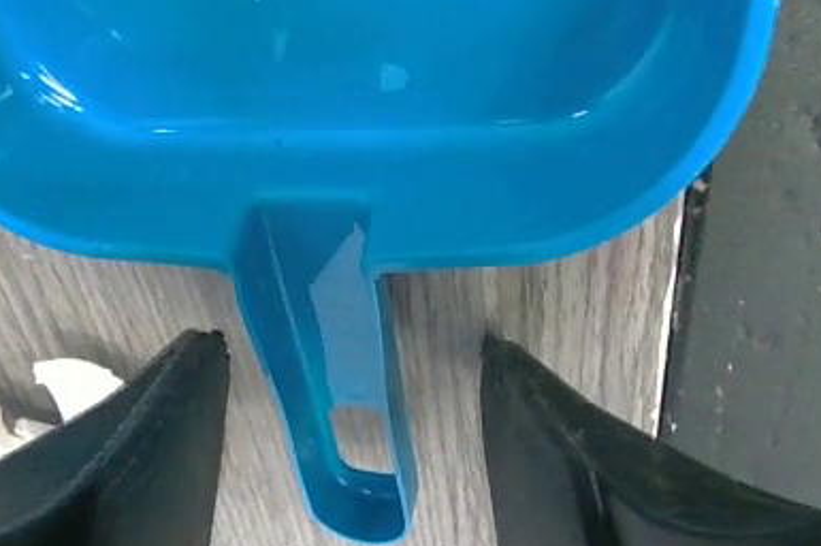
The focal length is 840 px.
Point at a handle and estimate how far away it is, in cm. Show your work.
Pixel: (316, 314)
Opposite edges: (276, 388), (393, 354)
Span in pixels = sqrt((393 - 276)^2 + (388 - 354)^2) = 122 px
Physical span ≈ 2.0 cm
Distance = focal length * physical span / span in pixels = 840 * 2.0 / 122 = 13.8 cm
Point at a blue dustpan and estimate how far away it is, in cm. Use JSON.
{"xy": [312, 15], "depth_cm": 11.8}
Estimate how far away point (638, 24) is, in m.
0.110
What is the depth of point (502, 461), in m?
0.124
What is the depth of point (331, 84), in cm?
12.3
